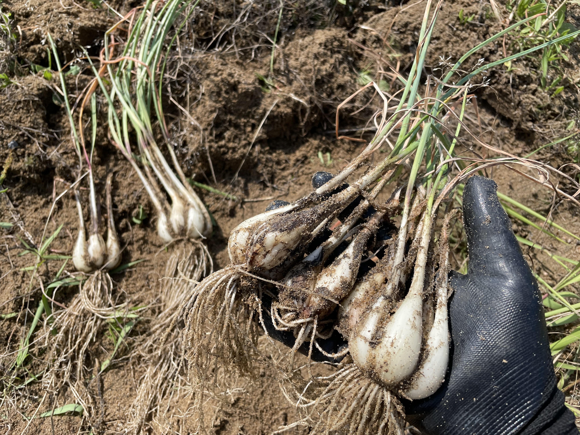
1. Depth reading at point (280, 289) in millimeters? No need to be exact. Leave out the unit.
227
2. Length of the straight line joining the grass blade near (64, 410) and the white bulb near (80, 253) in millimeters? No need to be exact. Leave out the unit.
110
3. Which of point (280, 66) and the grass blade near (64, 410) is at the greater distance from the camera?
point (280, 66)
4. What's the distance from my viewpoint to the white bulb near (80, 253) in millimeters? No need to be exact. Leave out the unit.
319
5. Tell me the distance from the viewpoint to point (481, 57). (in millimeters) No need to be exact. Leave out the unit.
329
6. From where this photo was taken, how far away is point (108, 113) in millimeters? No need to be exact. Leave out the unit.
349
